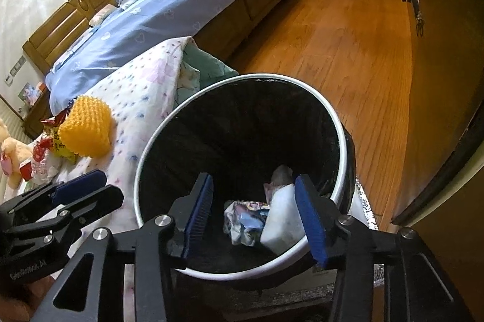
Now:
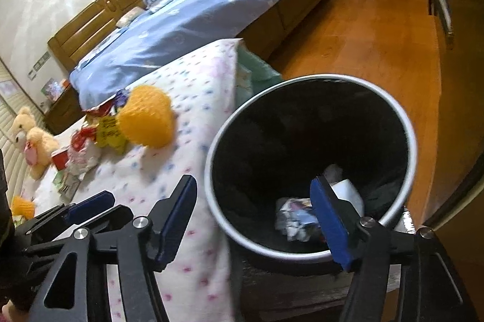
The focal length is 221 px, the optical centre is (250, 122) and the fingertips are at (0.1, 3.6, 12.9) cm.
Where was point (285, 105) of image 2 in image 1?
[219, 108]
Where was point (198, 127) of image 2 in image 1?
[129, 136]
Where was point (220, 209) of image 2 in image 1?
[144, 220]
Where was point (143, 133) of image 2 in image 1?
[82, 145]
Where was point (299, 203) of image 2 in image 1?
[243, 206]
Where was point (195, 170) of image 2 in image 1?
[124, 181]
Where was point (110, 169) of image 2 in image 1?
[65, 178]
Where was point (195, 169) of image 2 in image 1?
[124, 180]
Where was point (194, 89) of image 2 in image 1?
[134, 95]
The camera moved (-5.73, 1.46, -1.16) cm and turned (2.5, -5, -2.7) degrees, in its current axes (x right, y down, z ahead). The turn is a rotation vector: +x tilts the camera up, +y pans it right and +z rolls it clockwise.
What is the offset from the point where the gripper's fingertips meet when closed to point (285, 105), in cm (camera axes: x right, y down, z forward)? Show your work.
Match in image 1: (219, 108)
Lens distortion: small
Corrected for the turn = (219, 108) rotated by (-2.5, 5, 2.7) degrees = (239, 117)
Parallax in x = 239 − 285 = -46 px
Pixels from centre = 239 − 250 = -11 px
Depth = (focal length × move right − pixels from centre × move ahead) / parallax = (221 × (-5.73) − (-11) × (-1.16)) / (-46) = (-1266.33 − 12.76) / (-46) = -1279.09 / (-46) = 27.8 cm
Right of the camera = (x − centre x) × depth / focal length = (285 − 250) × 27.8 / 221 = 4.4 cm
Down from the camera = (y − centre y) × depth / focal length = (105 − 122) × 27.8 / 221 = -2.1 cm
From the fingertips = (right, down, depth) − fingertips = (4.4, -2.1, 27.8) − (0.1, 3.6, 12.9) = (4.3, -5.7, 14.9) cm
Between the fingers? no
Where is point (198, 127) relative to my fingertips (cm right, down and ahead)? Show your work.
Match in image 1: (129, 136)
Lens distortion: too large to triangulate
Depth by eye ≈ 24.7 cm
Right of the camera ≈ -6.0 cm
Down from the camera ≈ 0.5 cm
From the fingertips = (right, down, depth) − fingertips = (-6.0, 0.5, 24.7) − (0.1, 3.6, 12.9) = (-6.1, -3.1, 11.8) cm
Between the fingers? no
